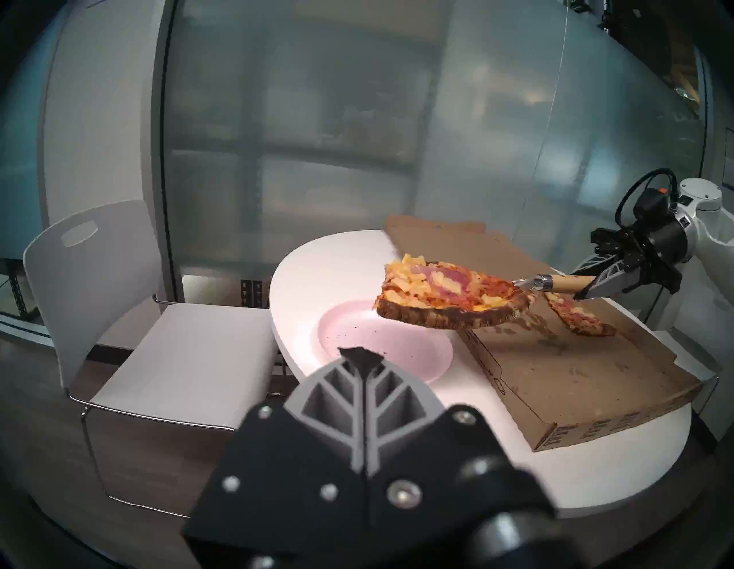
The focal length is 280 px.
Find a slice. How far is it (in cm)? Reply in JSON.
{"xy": [431, 295], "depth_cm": 26.6}
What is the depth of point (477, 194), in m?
1.040
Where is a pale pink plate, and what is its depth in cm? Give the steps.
Pixel: (421, 350)
Opposite edges: (318, 323), (452, 354)
Size in the image = √((452 - 318)² + (354 - 323)²) = 138 px
Actual size ≈ 19.1 cm
Depth = focal length · actual size / size in the image = 280 · 19.1 / 138 = 38.8 cm
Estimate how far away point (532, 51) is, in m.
0.806
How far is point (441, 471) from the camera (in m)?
0.053
